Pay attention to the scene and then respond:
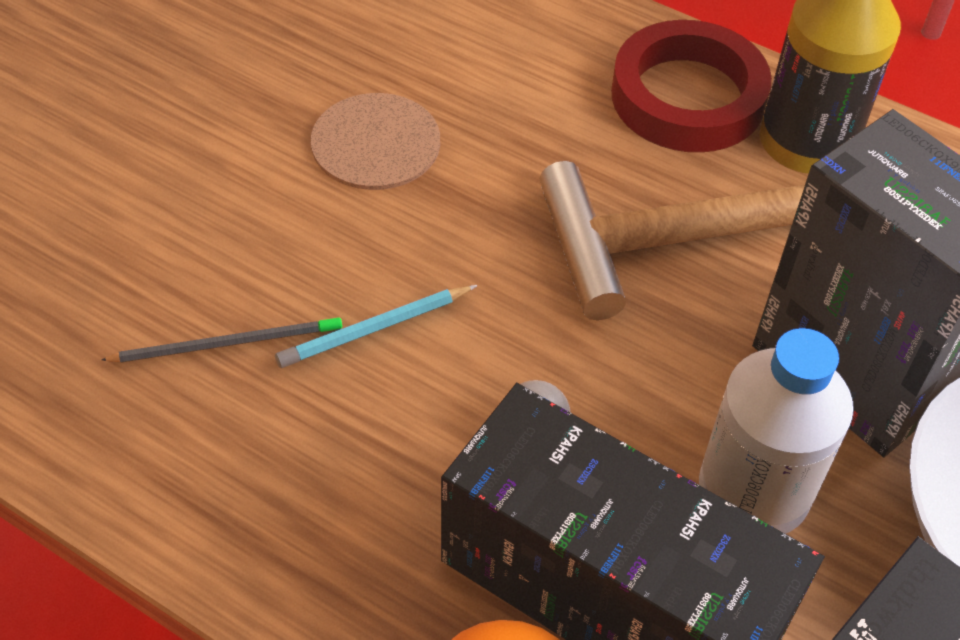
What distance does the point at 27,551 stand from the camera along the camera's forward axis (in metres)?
1.371

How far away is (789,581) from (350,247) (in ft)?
1.189

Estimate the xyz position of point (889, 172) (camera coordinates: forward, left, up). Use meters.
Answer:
(0.659, -0.207, 0.075)

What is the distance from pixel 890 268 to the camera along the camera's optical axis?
655 millimetres

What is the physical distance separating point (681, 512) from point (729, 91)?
40.5 centimetres

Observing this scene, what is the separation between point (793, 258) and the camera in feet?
2.336

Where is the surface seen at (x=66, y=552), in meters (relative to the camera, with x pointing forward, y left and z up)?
(0.709, 0.225, -0.127)

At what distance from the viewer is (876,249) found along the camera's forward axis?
656 millimetres

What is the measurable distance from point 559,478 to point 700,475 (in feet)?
0.437

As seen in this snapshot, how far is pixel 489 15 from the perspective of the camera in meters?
0.964

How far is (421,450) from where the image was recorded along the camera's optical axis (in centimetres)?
73.9

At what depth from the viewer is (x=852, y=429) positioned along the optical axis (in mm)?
752

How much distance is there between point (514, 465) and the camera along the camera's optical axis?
0.629 metres

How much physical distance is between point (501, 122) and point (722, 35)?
17.1cm

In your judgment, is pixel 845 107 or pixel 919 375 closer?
pixel 919 375

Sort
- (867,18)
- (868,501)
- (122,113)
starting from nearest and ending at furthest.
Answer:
(868,501)
(867,18)
(122,113)

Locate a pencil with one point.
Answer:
(225, 340)

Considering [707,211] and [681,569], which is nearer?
[681,569]
